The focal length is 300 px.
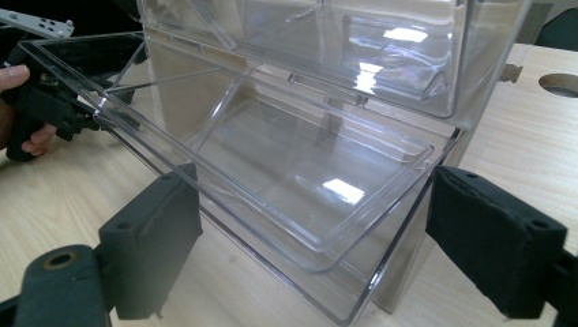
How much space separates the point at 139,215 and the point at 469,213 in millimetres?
85

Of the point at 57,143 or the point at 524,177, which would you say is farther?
the point at 57,143

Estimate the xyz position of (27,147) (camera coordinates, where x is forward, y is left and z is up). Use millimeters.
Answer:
(334, 296, 17)

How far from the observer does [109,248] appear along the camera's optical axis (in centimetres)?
6.4

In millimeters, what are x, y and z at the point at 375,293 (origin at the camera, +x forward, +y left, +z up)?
(187, -55, -83)

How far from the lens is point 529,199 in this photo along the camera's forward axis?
230mm

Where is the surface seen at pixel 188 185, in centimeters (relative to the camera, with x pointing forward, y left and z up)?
(8.8, 3.0, -0.7)

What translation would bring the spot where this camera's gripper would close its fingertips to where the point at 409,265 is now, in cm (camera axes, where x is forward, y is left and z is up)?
(4.7, -5.6, -4.8)

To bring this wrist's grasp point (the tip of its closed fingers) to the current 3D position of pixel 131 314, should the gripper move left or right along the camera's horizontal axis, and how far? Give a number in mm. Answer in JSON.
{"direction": "left", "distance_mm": 46}

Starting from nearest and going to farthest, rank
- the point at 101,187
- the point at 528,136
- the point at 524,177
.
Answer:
1. the point at 524,177
2. the point at 528,136
3. the point at 101,187

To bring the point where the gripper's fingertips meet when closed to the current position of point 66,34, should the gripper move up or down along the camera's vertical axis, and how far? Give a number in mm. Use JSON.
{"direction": "up", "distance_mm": 141}

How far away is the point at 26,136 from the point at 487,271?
1.424 feet

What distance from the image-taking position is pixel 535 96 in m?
0.320

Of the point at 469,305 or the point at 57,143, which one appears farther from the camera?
the point at 57,143

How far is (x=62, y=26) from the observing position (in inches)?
12.44

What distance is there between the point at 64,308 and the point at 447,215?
0.311ft

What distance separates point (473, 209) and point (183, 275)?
207 mm

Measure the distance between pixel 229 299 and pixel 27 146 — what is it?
306 mm

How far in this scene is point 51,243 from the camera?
0.862 feet

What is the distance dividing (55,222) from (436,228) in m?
0.328

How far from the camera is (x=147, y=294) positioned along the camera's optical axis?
0.228 feet

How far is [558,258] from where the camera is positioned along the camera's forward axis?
6.5 centimetres

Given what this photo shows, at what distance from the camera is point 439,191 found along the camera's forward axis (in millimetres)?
92

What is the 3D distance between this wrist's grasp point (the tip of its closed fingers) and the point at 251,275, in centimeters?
13.3

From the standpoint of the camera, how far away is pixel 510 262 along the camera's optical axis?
6.8 cm

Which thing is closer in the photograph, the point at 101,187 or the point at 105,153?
the point at 101,187

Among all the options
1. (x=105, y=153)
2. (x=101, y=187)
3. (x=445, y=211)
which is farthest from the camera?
(x=105, y=153)
